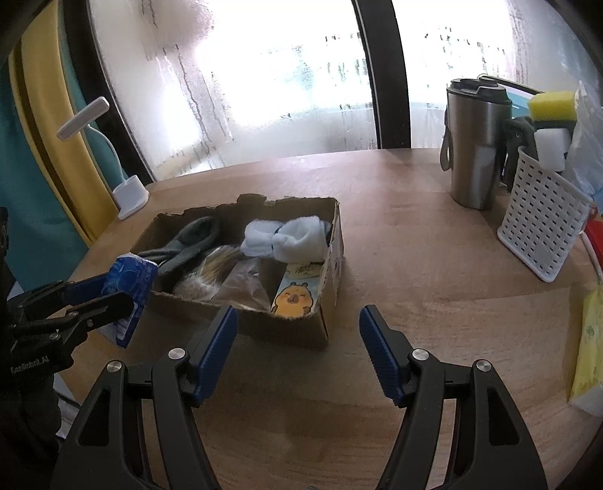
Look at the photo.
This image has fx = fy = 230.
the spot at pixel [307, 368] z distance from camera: 17.5 cm
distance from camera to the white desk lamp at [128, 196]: 50.1 cm
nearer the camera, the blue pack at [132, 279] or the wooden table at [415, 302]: the blue pack
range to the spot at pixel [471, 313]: 16.2 cm
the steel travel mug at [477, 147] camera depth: 19.0 cm
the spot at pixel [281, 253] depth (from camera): 21.4 cm
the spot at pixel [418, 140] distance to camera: 41.1 cm
